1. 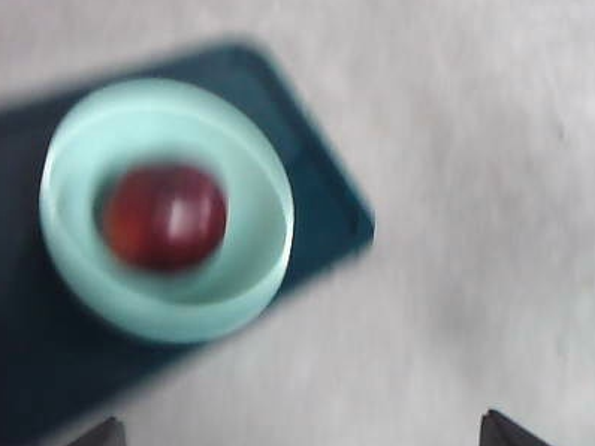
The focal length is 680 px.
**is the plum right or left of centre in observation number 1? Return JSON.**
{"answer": "left"}

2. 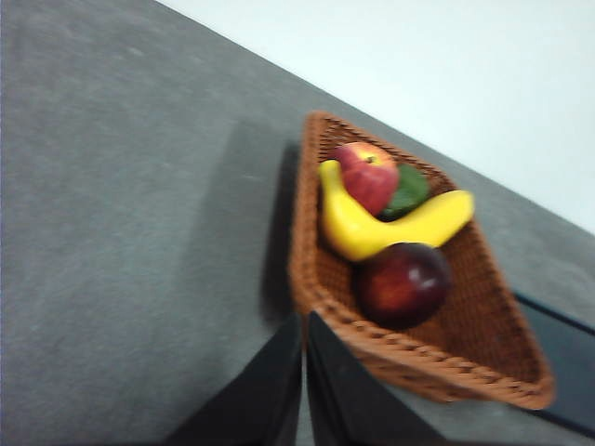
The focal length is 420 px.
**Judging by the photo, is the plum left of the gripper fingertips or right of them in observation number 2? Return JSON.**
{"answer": "right"}

